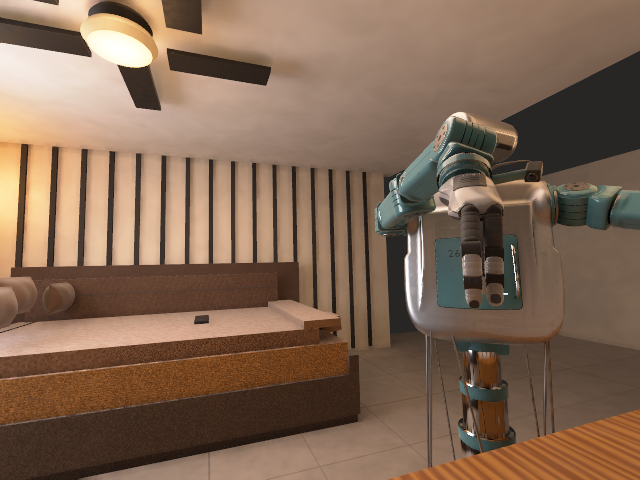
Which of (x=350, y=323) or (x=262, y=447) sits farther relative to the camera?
(x=350, y=323)

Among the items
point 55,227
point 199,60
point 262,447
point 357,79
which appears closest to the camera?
point 199,60

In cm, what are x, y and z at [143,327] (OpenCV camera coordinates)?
(-145.4, 72.1, 264.0)

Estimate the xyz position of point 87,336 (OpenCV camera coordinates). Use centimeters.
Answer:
(-168.9, 70.1, 232.8)

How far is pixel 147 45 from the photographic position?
1.717 m

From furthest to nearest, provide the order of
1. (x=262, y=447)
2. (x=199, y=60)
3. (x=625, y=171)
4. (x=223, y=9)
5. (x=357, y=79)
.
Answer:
(x=625, y=171) > (x=357, y=79) > (x=262, y=447) > (x=199, y=60) > (x=223, y=9)

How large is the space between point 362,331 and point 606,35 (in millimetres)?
3779

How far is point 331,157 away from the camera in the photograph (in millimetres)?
4071

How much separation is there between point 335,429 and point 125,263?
9.416ft

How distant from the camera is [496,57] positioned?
2161 mm

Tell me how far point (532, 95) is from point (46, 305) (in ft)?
14.907

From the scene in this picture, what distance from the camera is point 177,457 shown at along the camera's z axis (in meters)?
2.020

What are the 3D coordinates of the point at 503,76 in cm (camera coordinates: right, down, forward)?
(136.5, -121.6, 238.5)

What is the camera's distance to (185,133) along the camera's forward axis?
3.246m

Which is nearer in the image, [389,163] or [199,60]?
[199,60]

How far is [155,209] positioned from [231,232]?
2.958 ft

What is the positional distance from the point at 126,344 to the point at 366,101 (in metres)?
2.536

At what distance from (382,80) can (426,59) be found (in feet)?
1.130

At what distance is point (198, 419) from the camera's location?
2.069m

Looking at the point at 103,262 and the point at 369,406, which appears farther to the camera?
the point at 103,262

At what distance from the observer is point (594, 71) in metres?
2.350

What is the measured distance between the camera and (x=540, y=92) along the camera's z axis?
103.31 inches

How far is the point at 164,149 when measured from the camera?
3662 millimetres
